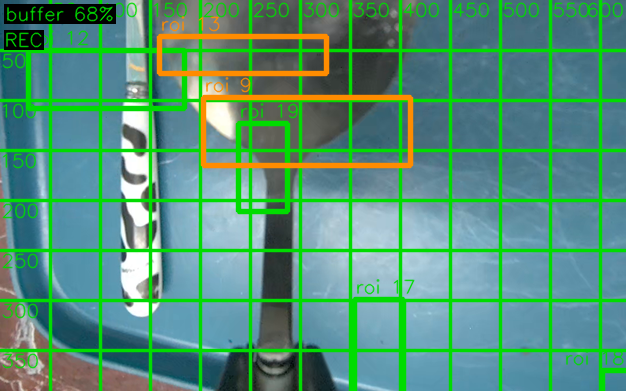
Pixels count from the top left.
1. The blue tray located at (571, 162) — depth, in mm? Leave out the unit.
133
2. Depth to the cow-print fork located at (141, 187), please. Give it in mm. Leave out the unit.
135
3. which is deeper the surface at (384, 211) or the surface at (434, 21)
surface at (384, 211)
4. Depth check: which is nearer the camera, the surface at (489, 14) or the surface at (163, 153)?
surface at (489, 14)
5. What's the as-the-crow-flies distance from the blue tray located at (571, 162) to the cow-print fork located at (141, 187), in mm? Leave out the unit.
144
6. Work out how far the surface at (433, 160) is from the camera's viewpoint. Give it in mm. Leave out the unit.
135
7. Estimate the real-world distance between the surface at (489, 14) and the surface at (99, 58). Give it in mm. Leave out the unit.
133
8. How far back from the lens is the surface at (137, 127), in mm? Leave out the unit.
128
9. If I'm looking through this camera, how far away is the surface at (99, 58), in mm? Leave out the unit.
131
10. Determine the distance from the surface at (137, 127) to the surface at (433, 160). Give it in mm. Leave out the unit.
102
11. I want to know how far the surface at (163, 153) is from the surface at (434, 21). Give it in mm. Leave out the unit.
103
